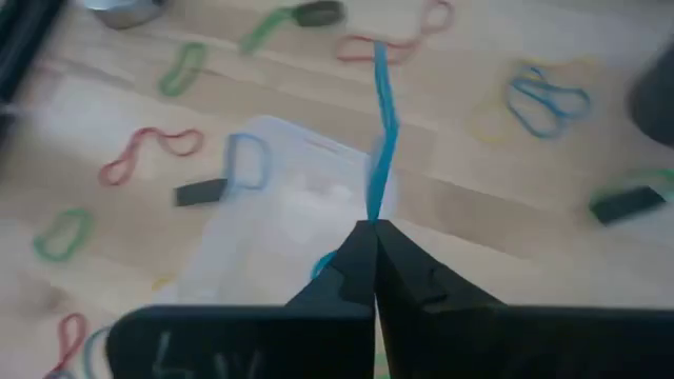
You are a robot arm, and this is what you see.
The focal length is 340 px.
the spot at pixel column 91, row 96 camera distance (centimetres) = 42.7
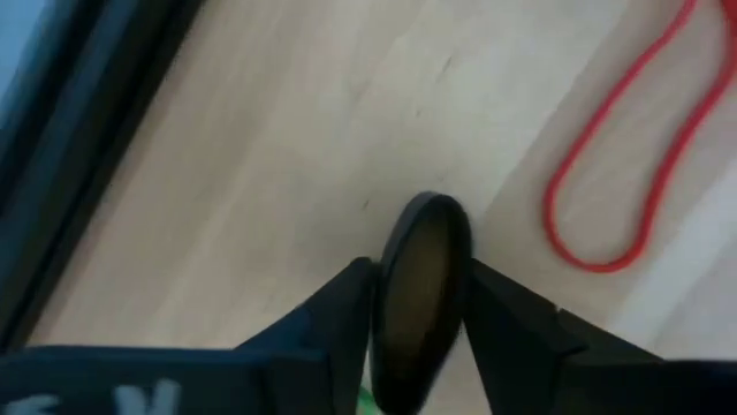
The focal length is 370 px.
the spot at pixel column 73, row 52 camera distance (centimetres) = 9.0
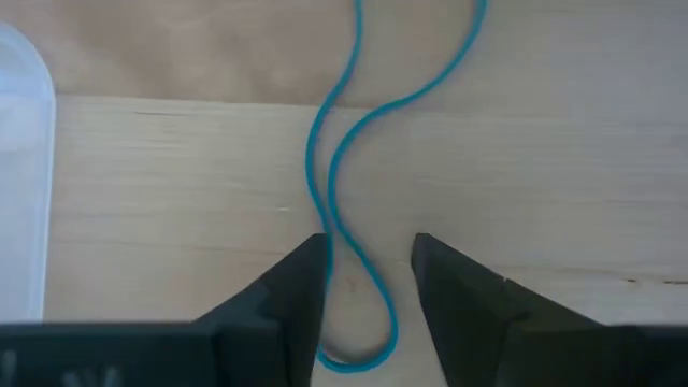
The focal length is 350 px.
the spot at pixel column 639, row 226 camera distance (centimetres) = 10.0
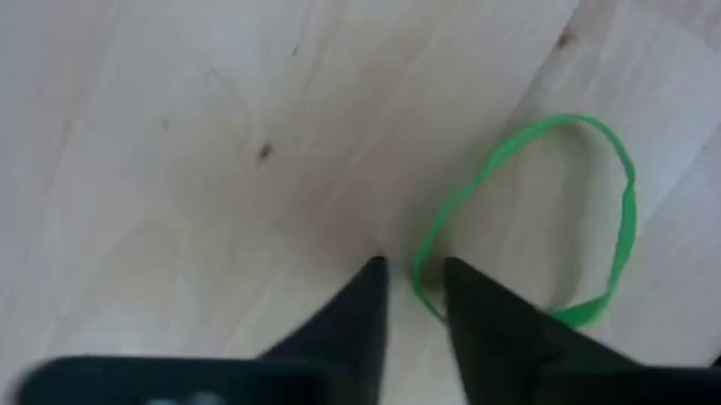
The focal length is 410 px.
the spot at pixel column 41, row 114 camera distance (centimetres) = 9.3
